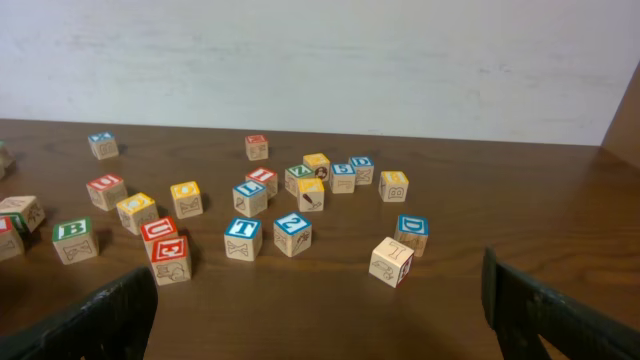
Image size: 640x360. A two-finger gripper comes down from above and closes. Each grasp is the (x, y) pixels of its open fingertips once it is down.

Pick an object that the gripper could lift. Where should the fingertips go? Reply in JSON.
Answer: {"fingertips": [[138, 268], [198, 247]]}

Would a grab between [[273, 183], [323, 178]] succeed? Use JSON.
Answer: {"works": false, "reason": "blocked"}

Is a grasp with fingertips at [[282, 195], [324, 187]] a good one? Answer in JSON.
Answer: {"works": true}

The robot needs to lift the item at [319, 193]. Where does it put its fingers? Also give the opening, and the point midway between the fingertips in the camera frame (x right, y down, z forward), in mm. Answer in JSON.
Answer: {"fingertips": [[279, 200], [332, 193]], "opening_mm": 71, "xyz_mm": [-13, 24, 422]}

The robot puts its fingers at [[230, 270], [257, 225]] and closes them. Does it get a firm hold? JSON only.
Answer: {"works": true}

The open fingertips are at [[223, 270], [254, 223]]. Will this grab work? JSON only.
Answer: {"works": true}

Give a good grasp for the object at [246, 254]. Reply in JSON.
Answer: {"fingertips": [[221, 240], [269, 251]]}

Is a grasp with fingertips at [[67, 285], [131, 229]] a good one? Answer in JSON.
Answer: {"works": false, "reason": "slips"}

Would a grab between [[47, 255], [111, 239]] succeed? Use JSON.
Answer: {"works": true}

